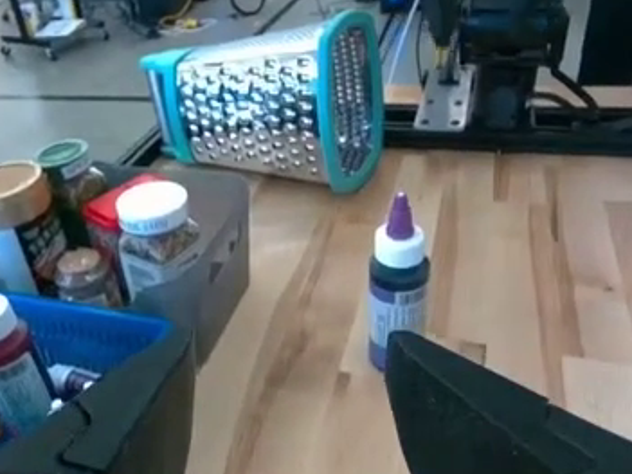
After rotating the frame by 180°, which direction from the bottle at pixel (400, 264), left or right, would you look to find the white-lidded jar at pixel (159, 244)?

right

If the arm picks up objects in order from the right of the image to the left, which does it grab first, the green-lidded jar at pixel (63, 157) or the bottle at pixel (400, 264)?

the bottle

If the items were listed from top to bottom as they appear in the image, would the white-lidded jar at pixel (159, 244) come before the green-lidded jar at pixel (63, 157)?

no

Exchanging the white-lidded jar at pixel (159, 244) with the green-lidded jar at pixel (63, 157), does the green-lidded jar at pixel (63, 157) travel toward the image's left or right side?

right

